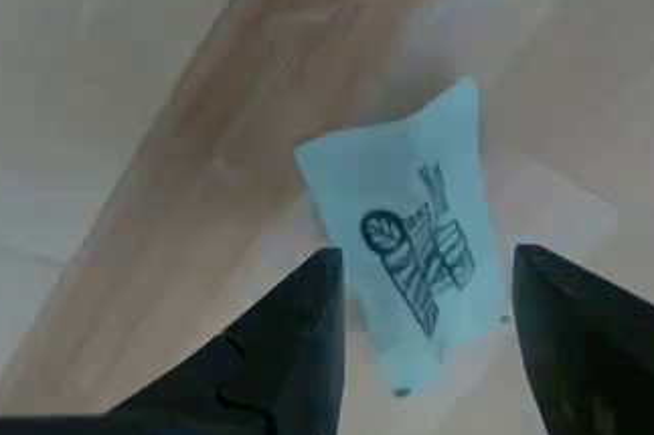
(1) Relative move from jaws to the pale sachet at column 399, row 217? Roughly is fine.
Solution: Left: 0 cm / up: 0 cm / forward: 1 cm.
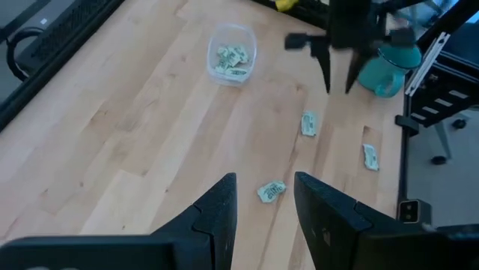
(2) Relative move from jaws to the sachets? Roughly is fine.
Solution: Right: 5 cm / down: 18 cm / forward: 28 cm.
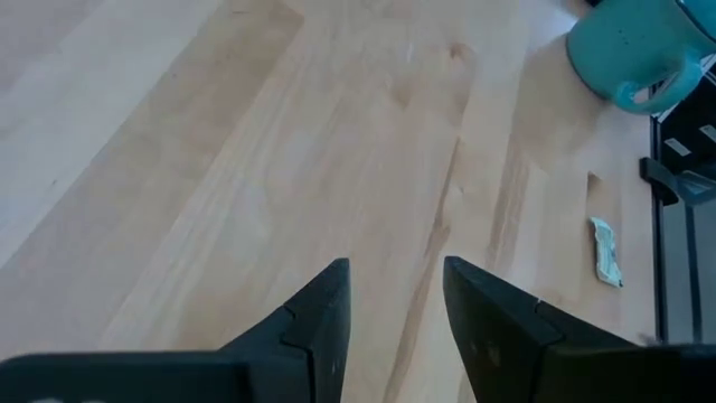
(3) Relative move from jaws to the mug? Roughly is fine.
Solution: Right: 24 cm / up: 8 cm / forward: 27 cm.
